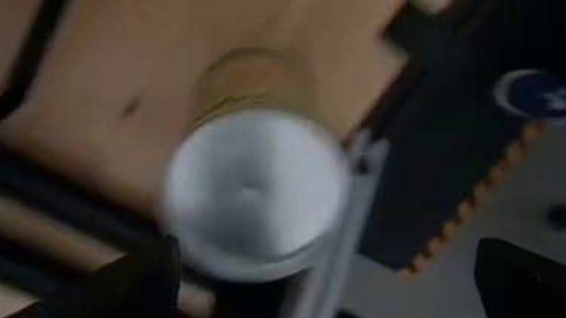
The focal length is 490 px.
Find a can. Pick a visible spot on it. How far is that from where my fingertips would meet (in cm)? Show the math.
Where the fingertips would meet: pixel (337, 262), depth ≈ 11.0 cm
Can: pixel (257, 170), depth ≈ 17.1 cm
Ahead = object depth - fingertip depth = 17.1 - 11.0 = 6.1 cm
Right of the fingertips ≈ -2.3 cm
Down from the fingertips ≈ -2.1 cm
Total distance = √(ahead² + right² + down²) = √(6.1² + (-2.3)² + (-2.1)²) = 6.8 cm
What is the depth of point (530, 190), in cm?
122.7
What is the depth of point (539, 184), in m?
1.22
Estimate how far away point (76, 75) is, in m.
0.25
